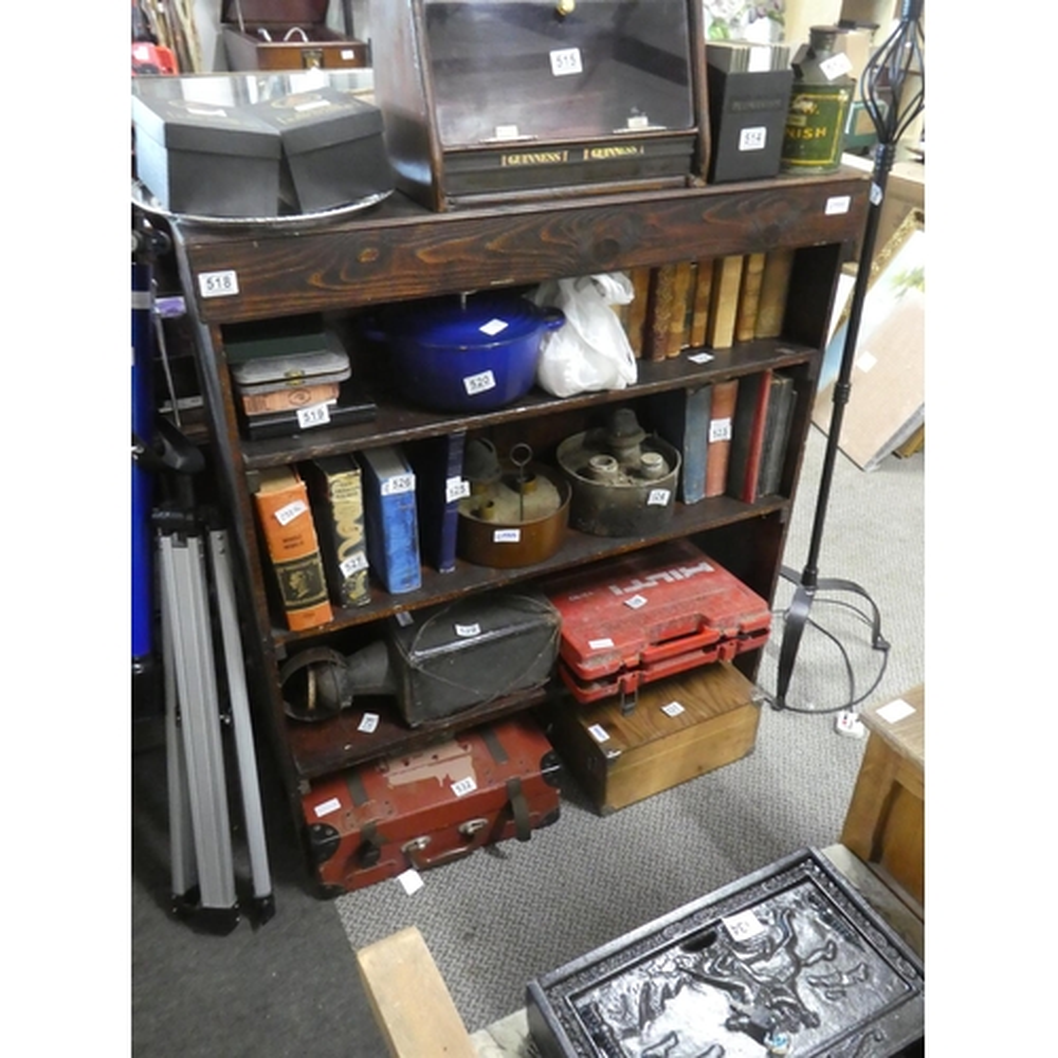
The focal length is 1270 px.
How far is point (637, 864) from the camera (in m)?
2.181
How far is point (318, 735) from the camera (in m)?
2.075
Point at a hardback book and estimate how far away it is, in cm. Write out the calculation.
Position in the image: (293, 546)
Edges: (274, 468), (312, 627)
Apparent size = sqrt((312 - 274)**2 + (627 - 468)**2) = 163 px
Physical size ~ 23.2 cm
Distance from the camera = focal length * physical size / apparent size = 1270 * 23.2 / 163 = 180.8 cm
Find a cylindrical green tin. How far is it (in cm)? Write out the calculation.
Position in the image: (817, 104)
Edges: (809, 172), (828, 26)
Apparent size = sqrt((828 - 809)**2 + (172 - 26)**2) = 147 px
Physical size ~ 21.4 cm
Distance from the camera = focal length * physical size / apparent size = 1270 * 21.4 / 147 = 184.9 cm
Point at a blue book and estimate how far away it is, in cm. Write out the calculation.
Position in the image: (390, 519)
Edges: (384, 449), (398, 593)
Apparent size = sqrt((398 - 384)**2 + (593 - 449)**2) = 145 px
Physical size ~ 21.5 cm
Distance from the camera = focal length * physical size / apparent size = 1270 * 21.5 / 145 = 188.3 cm
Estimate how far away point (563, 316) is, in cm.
186.2
